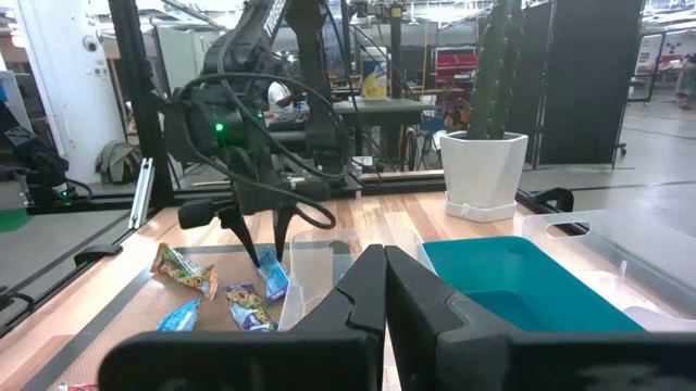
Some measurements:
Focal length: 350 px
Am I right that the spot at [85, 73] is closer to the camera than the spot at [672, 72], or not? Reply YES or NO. YES
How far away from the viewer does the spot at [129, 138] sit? 375 centimeters
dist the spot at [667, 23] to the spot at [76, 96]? 589 centimeters
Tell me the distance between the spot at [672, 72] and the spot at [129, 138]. 587 centimeters
